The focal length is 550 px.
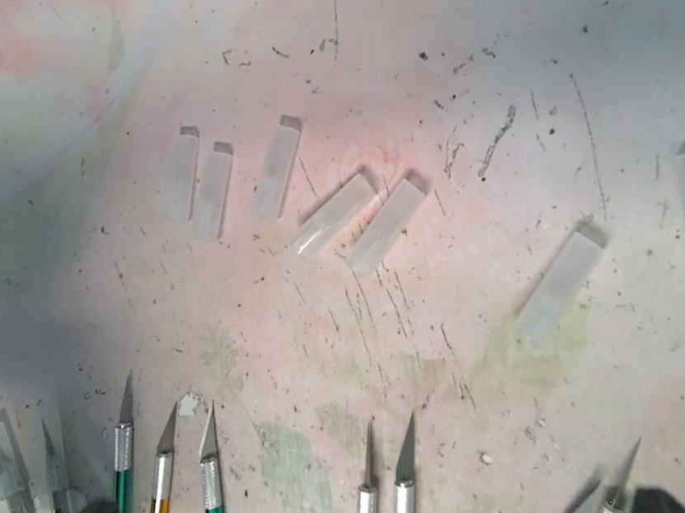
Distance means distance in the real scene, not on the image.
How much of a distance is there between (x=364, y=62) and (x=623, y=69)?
4.00 inches

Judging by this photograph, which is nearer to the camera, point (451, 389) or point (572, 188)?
point (572, 188)

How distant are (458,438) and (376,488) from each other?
0.140 feet

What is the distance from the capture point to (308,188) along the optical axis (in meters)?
0.248

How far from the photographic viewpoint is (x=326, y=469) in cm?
25.2

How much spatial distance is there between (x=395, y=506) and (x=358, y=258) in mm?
94

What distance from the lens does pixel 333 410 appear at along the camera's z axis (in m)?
0.249

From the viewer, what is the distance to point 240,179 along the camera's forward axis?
264 millimetres

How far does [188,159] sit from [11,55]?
0.156 meters

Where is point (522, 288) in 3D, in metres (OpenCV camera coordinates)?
(0.068, 0.011, 0.210)

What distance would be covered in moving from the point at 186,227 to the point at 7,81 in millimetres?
164

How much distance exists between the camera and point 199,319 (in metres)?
0.279

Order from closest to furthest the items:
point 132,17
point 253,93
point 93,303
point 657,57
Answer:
point 657,57 < point 253,93 < point 132,17 < point 93,303

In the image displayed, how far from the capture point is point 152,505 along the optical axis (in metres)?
0.292

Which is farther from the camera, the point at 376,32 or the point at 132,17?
the point at 132,17

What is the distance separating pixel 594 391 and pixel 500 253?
0.056 metres

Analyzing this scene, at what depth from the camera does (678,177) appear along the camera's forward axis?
0.182 metres

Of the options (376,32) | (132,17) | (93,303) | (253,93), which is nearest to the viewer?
(376,32)

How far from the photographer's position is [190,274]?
28.1 cm

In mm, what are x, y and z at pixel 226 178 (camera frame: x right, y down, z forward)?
(-55, -36, 265)

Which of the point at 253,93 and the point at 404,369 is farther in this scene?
the point at 253,93

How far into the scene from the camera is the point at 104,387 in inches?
12.21

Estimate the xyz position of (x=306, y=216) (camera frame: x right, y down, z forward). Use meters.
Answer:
(-0.016, -0.017, 0.250)
